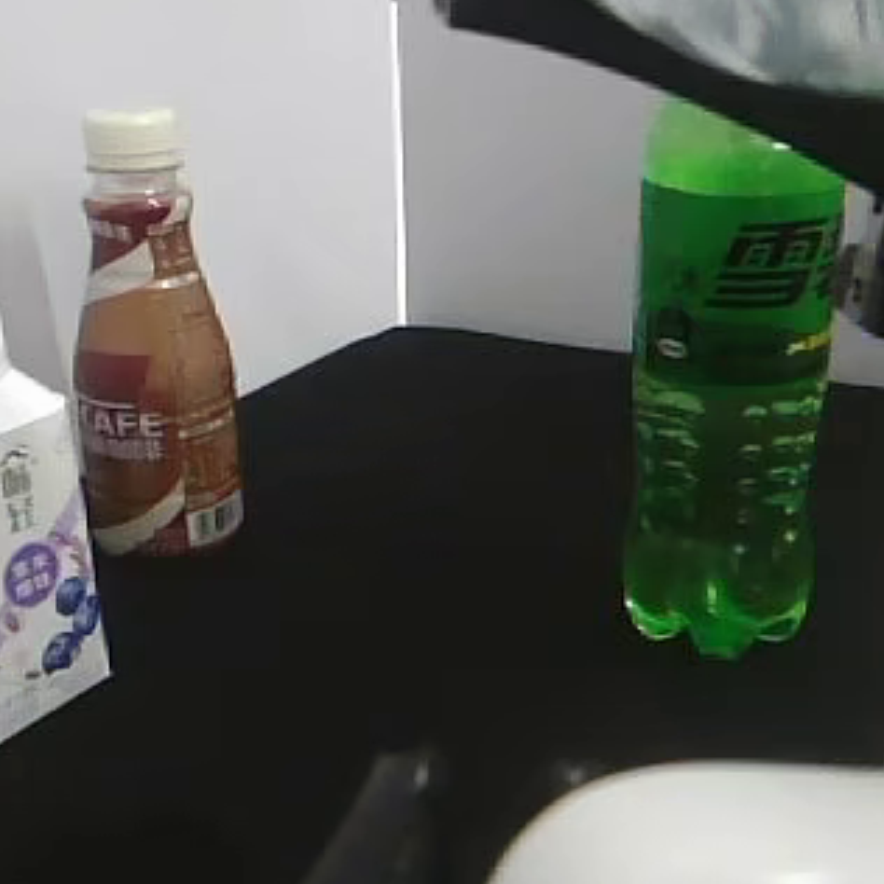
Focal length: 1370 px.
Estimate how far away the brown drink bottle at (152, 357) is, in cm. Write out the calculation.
Actual span ≈ 16.3 cm
Endpoints: (136, 113), (166, 554)
Apparent span = √((166 - 136)² + (554 - 113)²) = 442 px
Depth = focal length × actual span / apparent span = 1370 × 16.3 / 442 = 50.5 cm
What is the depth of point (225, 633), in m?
0.497
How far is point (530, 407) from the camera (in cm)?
72.8
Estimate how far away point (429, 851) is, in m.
0.098
